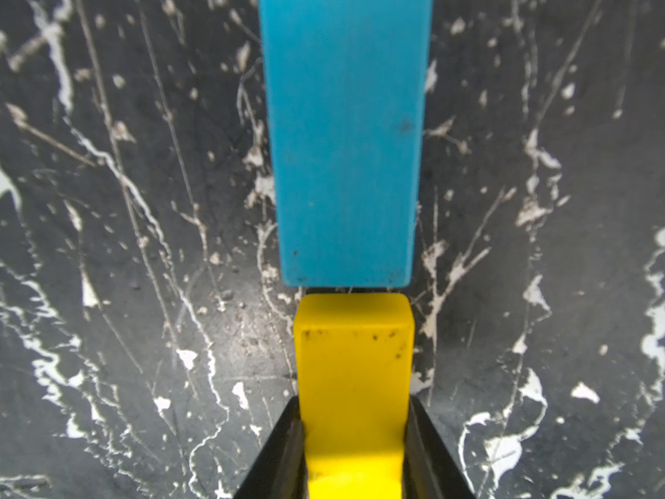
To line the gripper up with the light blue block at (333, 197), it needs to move 0.2 inches to the left.
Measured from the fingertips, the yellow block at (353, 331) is 1.8 inches away.
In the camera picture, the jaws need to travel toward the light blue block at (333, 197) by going up.
